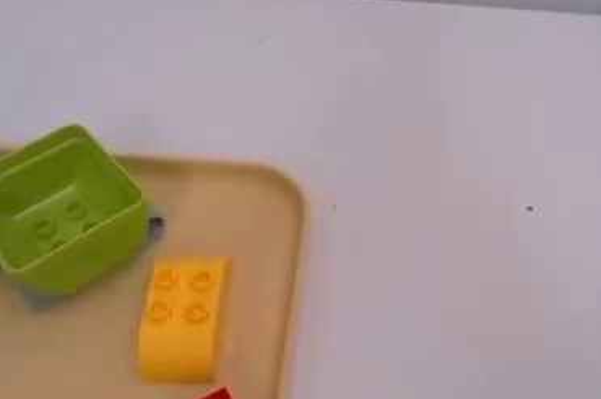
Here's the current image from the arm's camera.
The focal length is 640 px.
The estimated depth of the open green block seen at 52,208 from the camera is 30.0 centimetres.
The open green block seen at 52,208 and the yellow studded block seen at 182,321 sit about 9.2 centimetres from each other.
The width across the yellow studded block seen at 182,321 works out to 3.4 centimetres.
